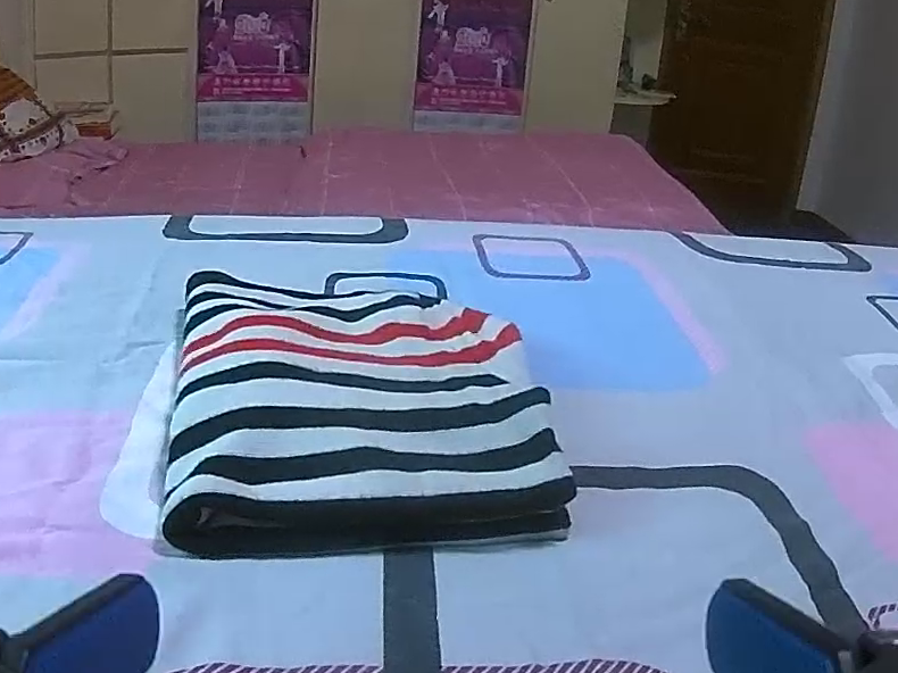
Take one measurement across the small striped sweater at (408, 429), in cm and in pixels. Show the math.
Real size ≈ 21.8 cm
Edge pixels: (173, 410), (556, 442)
Size in pixels = √((556 - 173)² + (442 - 410)²) = 384 px
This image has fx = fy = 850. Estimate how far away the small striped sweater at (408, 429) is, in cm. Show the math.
Depth = focal length × real size / size in pixels = 850 × 21.8 / 384 = 48.3 cm
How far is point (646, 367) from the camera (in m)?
0.652
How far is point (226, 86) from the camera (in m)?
2.711
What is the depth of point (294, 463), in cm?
44.1
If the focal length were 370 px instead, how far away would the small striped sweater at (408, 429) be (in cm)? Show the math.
Depth = focal length × real size / size in pixels = 370 × 21.8 / 384 = 21.0 cm
